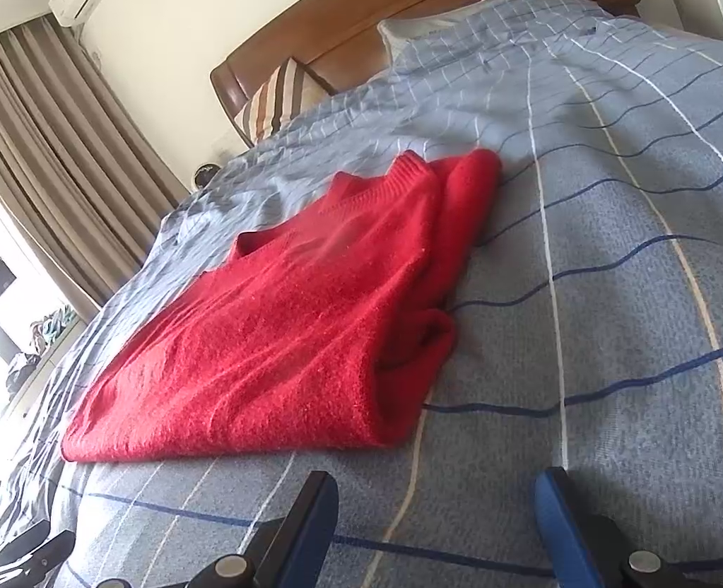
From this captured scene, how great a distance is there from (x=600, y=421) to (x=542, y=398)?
0.019 meters

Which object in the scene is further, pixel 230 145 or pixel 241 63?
pixel 230 145

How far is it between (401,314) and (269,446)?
0.068 meters

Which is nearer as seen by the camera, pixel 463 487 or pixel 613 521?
pixel 613 521

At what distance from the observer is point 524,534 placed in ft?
0.255

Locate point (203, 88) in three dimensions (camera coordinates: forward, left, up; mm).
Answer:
(2011, 855, 1097)

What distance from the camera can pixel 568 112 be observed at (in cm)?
26.2

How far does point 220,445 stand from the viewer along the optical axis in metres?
0.164

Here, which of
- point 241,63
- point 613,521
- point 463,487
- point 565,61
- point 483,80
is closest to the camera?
point 613,521

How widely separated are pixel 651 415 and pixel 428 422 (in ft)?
0.206

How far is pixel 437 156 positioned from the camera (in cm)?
31.8

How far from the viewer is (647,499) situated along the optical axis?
0.066m

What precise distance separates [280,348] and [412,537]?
0.345 feet

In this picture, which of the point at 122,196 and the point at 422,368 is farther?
the point at 122,196

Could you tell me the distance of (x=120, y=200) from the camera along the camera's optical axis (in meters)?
2.152

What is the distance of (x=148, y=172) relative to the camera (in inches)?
92.26

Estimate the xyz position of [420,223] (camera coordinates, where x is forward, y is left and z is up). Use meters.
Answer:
(0.202, -0.027, 0.033)

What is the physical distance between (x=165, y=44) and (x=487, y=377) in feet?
8.295

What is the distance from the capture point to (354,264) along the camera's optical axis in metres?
0.210

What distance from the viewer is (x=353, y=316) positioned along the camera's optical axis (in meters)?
0.169

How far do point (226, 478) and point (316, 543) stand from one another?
0.087 meters

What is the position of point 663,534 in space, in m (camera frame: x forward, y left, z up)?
(0.059, -0.057, -0.045)

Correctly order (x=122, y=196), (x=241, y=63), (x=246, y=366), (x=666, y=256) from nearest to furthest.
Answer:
(x=666, y=256), (x=246, y=366), (x=241, y=63), (x=122, y=196)
